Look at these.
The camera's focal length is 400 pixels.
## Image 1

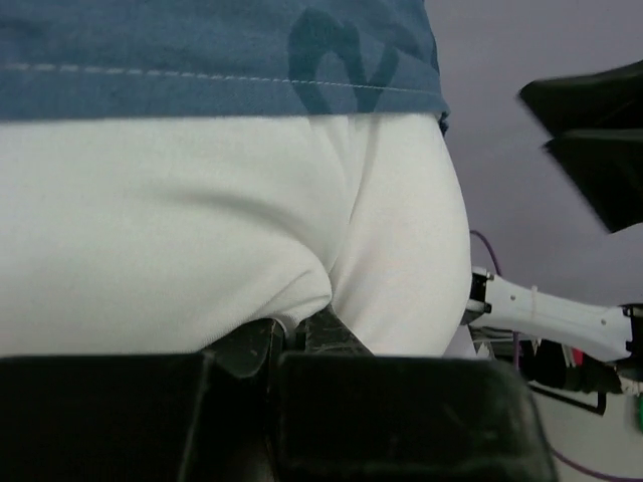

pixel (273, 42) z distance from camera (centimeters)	13.4
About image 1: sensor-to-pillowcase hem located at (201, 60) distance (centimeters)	11.7
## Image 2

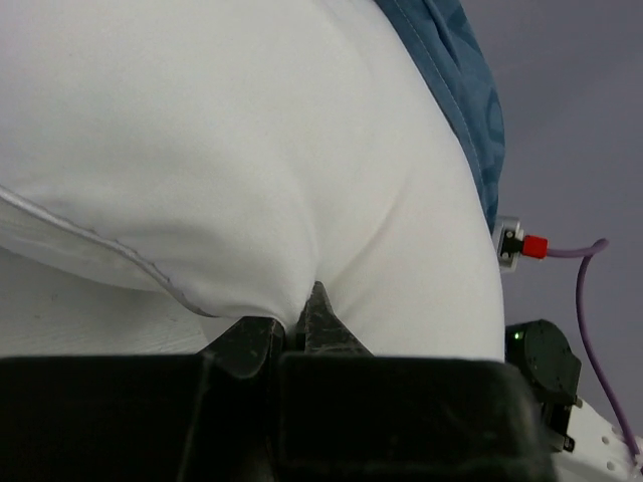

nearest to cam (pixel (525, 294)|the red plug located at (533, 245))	red plug located at (533, 245)
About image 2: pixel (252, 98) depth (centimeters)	12.4
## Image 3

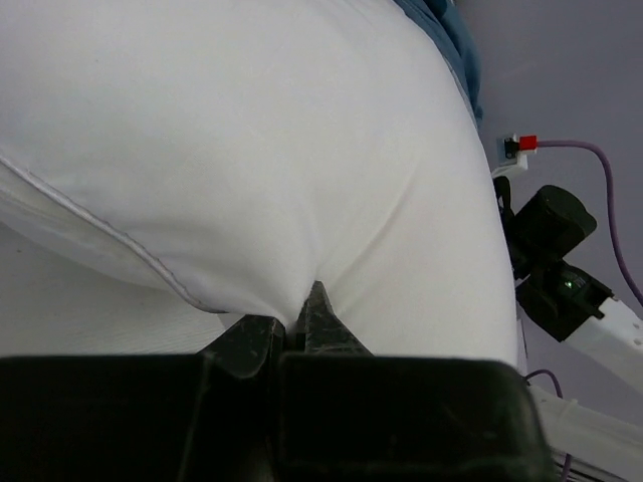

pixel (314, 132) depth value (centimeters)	14.5
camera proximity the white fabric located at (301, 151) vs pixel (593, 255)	white fabric located at (301, 151)
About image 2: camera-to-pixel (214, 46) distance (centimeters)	12.0
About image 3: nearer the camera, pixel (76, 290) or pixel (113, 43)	pixel (113, 43)
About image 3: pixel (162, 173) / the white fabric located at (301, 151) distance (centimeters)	4.9
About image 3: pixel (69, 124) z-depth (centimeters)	10.5
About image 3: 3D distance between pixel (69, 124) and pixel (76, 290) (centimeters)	34.0
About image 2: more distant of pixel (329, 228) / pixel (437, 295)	pixel (437, 295)
